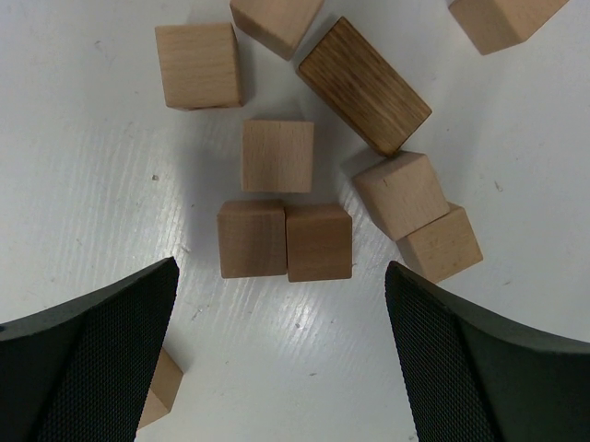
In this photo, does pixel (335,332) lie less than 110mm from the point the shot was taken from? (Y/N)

N.

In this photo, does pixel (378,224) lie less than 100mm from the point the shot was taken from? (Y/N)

N.

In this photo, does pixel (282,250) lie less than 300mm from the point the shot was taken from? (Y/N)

Y.

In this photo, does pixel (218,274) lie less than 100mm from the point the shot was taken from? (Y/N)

N.

